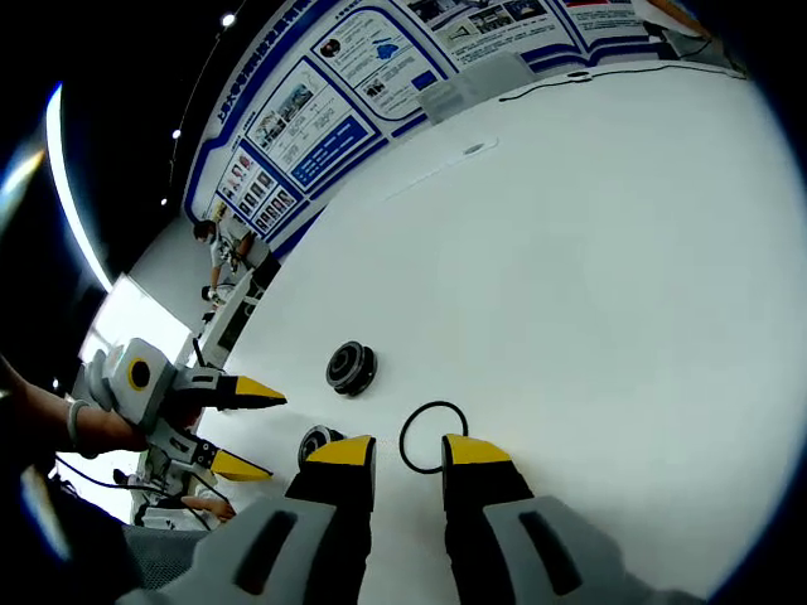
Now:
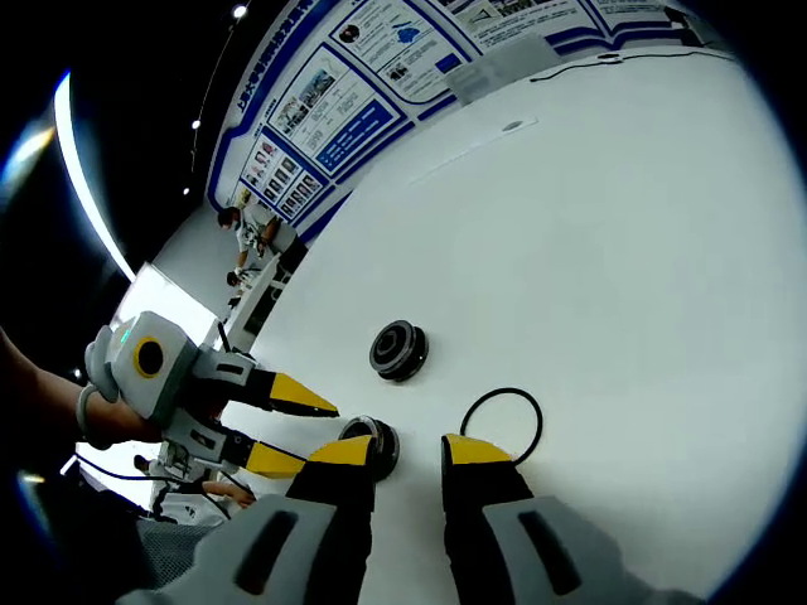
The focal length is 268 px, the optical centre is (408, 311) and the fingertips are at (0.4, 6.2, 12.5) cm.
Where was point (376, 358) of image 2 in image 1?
[331, 375]
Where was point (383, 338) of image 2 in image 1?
[337, 357]
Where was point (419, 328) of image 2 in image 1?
[368, 348]
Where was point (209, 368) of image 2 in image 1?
[185, 381]
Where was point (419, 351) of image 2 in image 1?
[368, 368]
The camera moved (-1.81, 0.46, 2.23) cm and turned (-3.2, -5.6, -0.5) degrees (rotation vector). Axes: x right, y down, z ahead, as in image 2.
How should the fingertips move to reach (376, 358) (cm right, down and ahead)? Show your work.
Same point in image 1: (331, 375)
Lens distortion: too large to triangulate
Depth ≈ 18.7 cm
Right of the camera = (x - centre x) · depth / focal length = (376 - 408) · 18.7 / 268 = -2.2 cm
Down from the camera = (y - centre y) · depth / focal length = (358 - 311) · 18.7 / 268 = 3.3 cm
Offset = (right, down, depth) - fingertips = (-2.2, 3.3, 18.7) - (0.4, 6.2, 12.5) = (-2.6, -2.9, 6.2) cm
If I closed now, would that point be between the fingertips? no
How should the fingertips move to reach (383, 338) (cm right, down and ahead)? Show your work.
Same point in image 1: (337, 357)
Lens distortion: too large to triangulate
Depth ≈ 19.2 cm
Right of the camera = (x - centre x) · depth / focal length = (383 - 408) · 19.2 / 268 = -1.8 cm
Down from the camera = (y - centre y) · depth / focal length = (338 - 311) · 19.2 / 268 = 1.9 cm
Offset = (right, down, depth) - fingertips = (-1.8, 1.9, 19.2) - (0.4, 6.2, 12.5) = (-2.2, -4.3, 6.7) cm
If I closed now, would that point be between the fingertips? no
